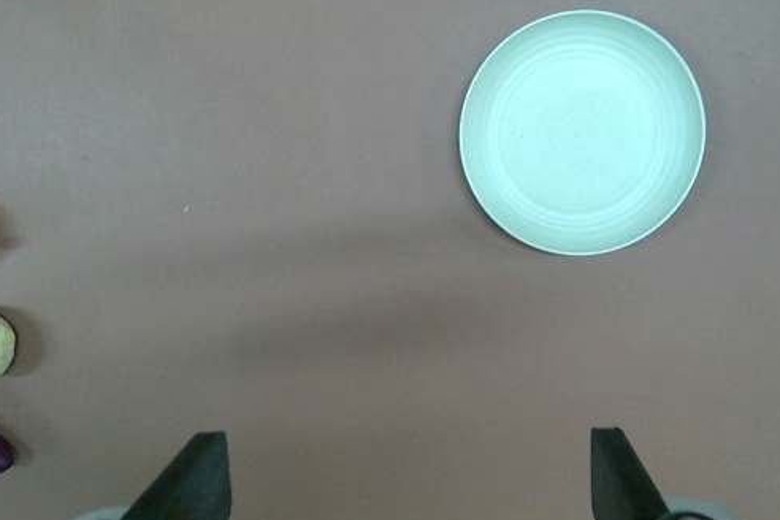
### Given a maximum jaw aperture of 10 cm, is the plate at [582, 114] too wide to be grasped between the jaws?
Yes.

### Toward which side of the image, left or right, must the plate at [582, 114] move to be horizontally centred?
left

